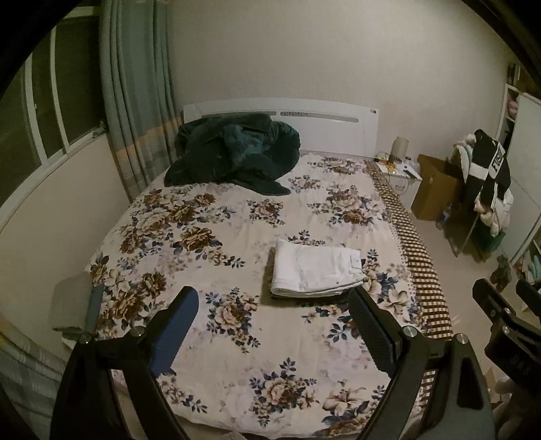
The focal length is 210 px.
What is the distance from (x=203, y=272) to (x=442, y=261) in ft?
6.005

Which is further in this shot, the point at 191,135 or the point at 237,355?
the point at 191,135

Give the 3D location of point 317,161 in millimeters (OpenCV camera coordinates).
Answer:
(339, -526, 1488)

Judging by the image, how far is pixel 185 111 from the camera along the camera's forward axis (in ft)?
5.153

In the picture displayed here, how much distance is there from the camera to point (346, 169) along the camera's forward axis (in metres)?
1.397

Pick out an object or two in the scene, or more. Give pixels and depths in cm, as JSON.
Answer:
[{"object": "folded pants", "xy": [316, 269], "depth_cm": 65.0}]

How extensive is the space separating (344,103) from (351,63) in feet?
1.247

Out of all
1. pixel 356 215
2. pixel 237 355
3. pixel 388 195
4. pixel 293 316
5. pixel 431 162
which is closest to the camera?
pixel 237 355

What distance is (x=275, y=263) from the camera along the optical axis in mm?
667

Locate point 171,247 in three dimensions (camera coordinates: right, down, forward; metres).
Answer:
(-0.439, 0.072, 0.835)

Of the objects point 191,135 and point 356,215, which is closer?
point 356,215

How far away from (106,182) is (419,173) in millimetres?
2649

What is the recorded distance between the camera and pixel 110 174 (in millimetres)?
1052

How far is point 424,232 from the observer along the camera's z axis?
159.6 centimetres

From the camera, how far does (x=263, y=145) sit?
50.74 inches

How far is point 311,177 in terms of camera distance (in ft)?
4.225

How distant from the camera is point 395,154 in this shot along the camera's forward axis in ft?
5.317

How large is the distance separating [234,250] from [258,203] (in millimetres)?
326
